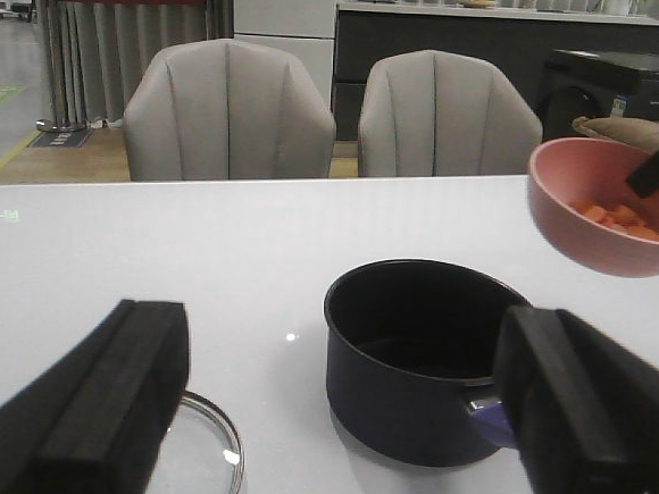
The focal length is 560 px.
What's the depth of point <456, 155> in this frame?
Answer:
57.4 inches
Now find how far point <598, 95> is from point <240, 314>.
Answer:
76.5 inches
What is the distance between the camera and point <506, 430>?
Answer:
12.9 inches
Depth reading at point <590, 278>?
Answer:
26.9 inches
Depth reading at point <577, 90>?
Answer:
85.0 inches
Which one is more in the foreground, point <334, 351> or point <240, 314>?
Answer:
Point <334, 351>
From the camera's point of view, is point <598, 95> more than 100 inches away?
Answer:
No
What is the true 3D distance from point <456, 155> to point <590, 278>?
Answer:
32.4 inches
